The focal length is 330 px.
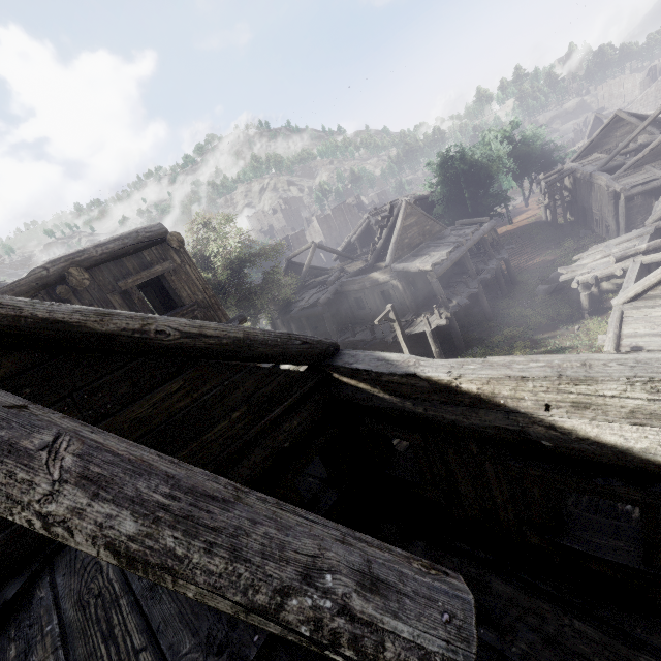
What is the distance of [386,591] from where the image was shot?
4.34 ft

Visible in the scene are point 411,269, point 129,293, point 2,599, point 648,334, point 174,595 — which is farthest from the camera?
point 411,269

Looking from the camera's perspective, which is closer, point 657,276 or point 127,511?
point 127,511

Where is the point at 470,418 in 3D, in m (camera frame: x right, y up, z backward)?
(1.47, -0.93, -3.47)

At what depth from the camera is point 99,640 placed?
1.89 m

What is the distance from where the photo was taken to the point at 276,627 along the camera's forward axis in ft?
4.18

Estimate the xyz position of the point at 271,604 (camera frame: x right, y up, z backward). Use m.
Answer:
(-0.23, -1.05, -1.26)

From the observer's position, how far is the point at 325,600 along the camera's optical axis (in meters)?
1.27

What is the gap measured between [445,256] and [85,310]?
19.1 meters

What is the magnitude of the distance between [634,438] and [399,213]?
67.8 ft

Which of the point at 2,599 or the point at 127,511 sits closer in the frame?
the point at 127,511

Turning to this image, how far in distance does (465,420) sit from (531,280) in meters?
26.9

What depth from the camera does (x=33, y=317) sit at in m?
2.75

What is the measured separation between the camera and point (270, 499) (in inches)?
61.1

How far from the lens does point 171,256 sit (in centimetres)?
820

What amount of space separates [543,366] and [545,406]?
13.7 inches

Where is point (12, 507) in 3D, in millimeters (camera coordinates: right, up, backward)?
(-1245, -695, -1296)

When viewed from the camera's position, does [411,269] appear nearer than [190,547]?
No

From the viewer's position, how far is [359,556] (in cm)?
139

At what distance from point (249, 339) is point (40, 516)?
111 inches

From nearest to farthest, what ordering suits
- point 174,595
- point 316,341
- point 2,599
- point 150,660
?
point 150,660 < point 174,595 < point 2,599 < point 316,341

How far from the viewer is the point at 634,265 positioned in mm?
15172

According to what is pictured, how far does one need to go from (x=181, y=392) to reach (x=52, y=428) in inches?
87.9
